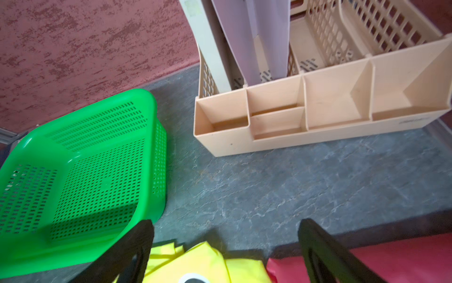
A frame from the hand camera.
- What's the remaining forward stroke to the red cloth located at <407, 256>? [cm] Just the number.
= 3.4
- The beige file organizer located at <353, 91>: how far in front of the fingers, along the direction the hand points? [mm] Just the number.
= 181
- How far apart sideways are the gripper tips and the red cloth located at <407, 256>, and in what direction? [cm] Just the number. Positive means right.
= +18.7
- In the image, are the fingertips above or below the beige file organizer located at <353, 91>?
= below
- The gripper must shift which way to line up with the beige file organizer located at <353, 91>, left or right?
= right
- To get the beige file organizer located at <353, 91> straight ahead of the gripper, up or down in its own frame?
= up
